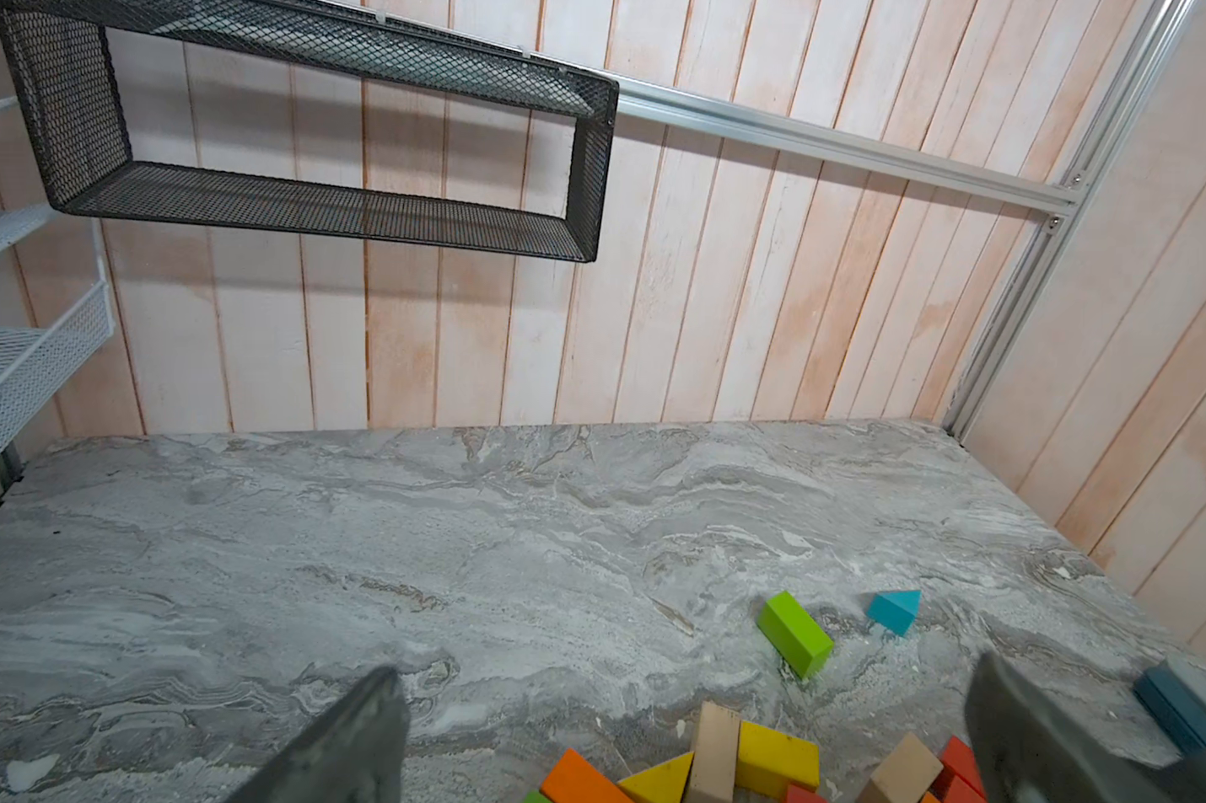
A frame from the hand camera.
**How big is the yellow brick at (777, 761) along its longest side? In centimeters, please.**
5.7cm

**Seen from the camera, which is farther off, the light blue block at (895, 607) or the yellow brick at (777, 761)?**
the light blue block

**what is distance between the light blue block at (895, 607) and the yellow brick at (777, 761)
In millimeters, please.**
204mm

